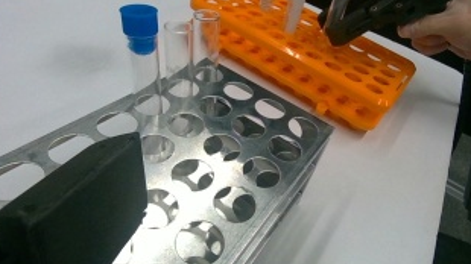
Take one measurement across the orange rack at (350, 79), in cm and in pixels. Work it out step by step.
Real size: about 23.5 cm
Edges: (192, 0), (394, 101)
Size in pixels = sqrt((394 - 192)^2 + (101 - 0)^2) = 226 px
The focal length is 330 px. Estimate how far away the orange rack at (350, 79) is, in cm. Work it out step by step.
Distance = focal length * real size / size in pixels = 330 * 23.5 / 226 = 34.3 cm
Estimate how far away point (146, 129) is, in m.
0.161
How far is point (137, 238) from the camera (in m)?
0.120
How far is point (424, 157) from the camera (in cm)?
32.9
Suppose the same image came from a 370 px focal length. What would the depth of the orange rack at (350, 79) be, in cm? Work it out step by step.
Distance = focal length * real size / size in pixels = 370 * 23.5 / 226 = 38.5 cm
